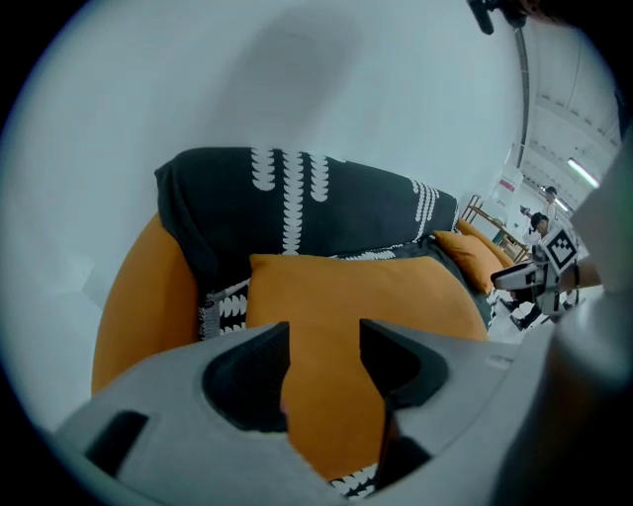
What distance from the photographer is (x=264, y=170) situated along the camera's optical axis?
0.875ft

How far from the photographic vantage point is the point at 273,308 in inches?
8.52

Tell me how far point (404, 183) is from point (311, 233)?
0.417m

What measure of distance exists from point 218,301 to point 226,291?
32mm

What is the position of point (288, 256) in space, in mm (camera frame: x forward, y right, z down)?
(301, -65, 16)

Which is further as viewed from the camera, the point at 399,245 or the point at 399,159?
the point at 399,245

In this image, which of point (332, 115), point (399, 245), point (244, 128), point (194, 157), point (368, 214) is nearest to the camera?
point (194, 157)

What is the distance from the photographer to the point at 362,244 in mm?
500

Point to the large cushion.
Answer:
(356, 288)

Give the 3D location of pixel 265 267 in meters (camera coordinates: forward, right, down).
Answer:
(0.272, -0.104, 0.035)

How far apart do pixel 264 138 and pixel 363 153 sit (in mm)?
285

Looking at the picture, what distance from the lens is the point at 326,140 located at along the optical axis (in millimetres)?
331

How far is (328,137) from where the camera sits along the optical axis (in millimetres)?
328

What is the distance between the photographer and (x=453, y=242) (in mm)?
586

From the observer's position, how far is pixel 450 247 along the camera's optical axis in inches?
23.12

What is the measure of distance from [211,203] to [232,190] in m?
0.048

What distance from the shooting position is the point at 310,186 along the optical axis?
0.324m

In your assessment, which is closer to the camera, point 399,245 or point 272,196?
point 272,196
